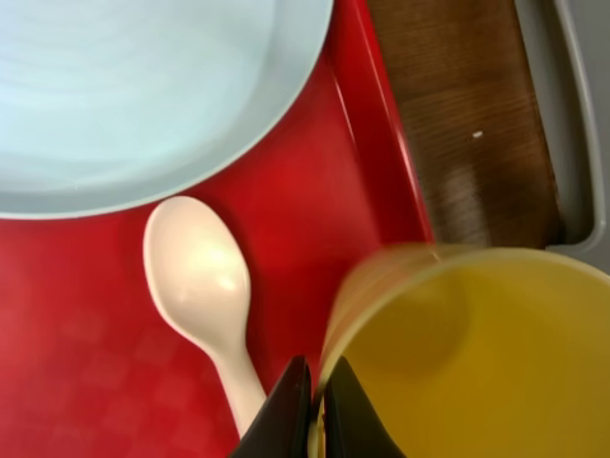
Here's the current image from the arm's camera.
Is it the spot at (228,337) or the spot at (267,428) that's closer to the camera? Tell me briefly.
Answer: It's the spot at (267,428).
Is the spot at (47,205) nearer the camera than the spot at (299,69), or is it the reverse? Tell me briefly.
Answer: The nearer one is the spot at (47,205).
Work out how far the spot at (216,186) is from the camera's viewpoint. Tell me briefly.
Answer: Somewhere near 15.5cm.
